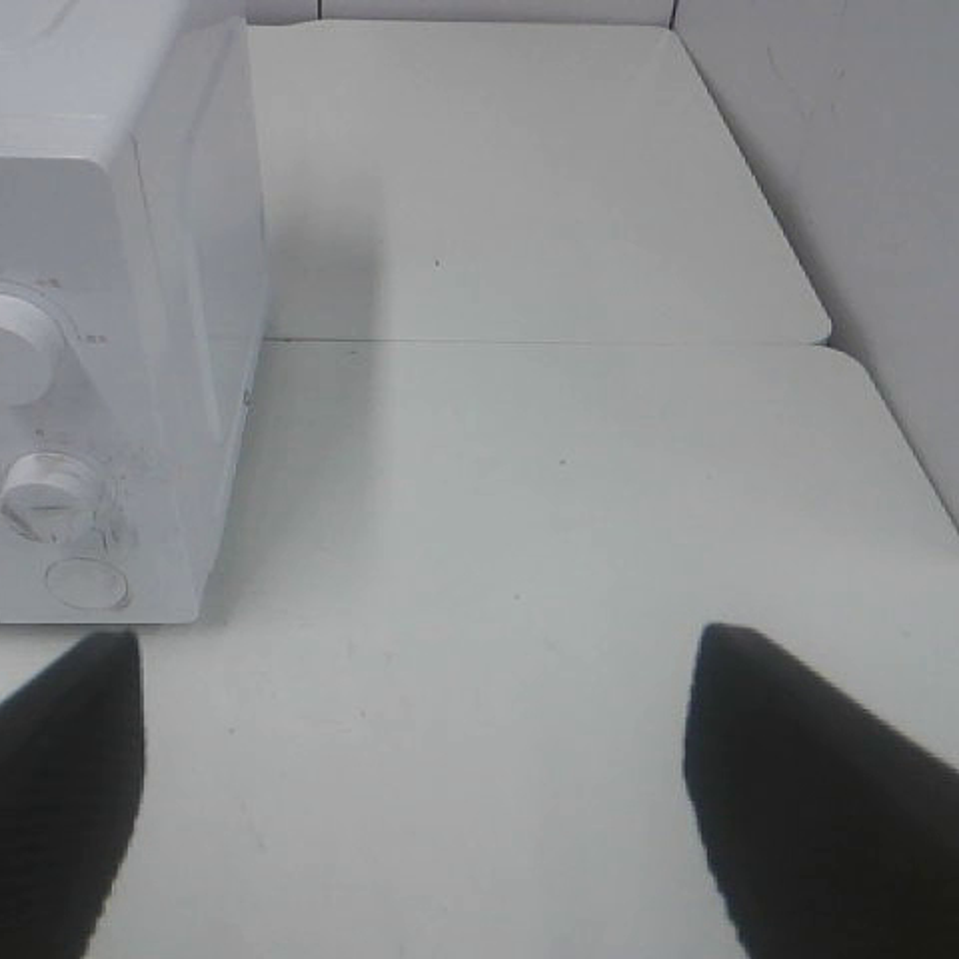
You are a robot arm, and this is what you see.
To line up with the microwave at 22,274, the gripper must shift left.
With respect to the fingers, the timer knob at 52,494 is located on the left.
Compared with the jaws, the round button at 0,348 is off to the left.
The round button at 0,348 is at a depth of 33.9 cm.
